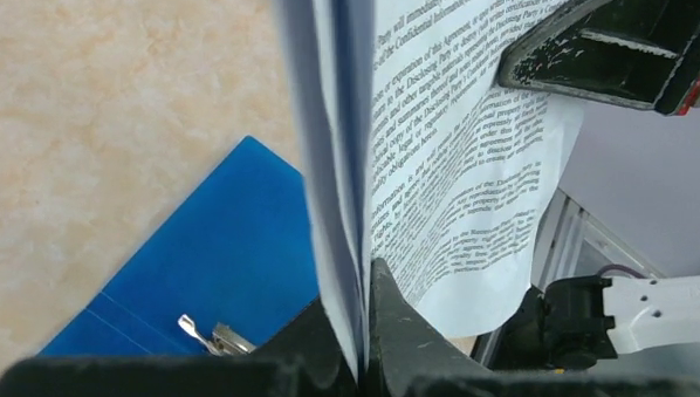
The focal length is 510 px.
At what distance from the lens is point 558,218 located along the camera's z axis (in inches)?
31.14

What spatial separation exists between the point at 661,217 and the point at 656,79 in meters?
0.669

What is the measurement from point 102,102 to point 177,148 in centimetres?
9.2

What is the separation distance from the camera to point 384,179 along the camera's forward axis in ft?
0.446

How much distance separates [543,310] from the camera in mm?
560

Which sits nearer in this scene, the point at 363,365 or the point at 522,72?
the point at 363,365

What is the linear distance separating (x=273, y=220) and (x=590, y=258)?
51.1 centimetres

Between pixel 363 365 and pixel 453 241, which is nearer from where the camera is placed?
pixel 363 365

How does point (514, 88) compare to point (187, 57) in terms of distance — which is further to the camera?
point (187, 57)

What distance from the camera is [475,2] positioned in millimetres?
144

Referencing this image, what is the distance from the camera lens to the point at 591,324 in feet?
1.621

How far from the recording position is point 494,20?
15.9 centimetres

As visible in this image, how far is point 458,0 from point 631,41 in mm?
101

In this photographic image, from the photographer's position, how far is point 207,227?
0.533 m

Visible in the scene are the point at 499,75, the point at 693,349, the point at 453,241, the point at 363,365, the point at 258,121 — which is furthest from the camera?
the point at 693,349

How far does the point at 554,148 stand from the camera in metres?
0.233

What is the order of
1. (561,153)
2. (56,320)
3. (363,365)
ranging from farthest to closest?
(56,320)
(561,153)
(363,365)

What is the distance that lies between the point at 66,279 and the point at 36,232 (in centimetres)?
5.2

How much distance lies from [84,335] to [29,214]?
0.126 meters

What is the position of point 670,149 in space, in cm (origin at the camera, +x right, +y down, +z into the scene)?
(45.3, -6.9, 70.0)

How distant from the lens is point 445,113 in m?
0.155

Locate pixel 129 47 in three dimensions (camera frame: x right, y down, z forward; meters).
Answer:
(-0.262, -0.180, 0.607)

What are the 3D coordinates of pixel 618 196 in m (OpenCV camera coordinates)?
(0.424, -0.004, 0.785)
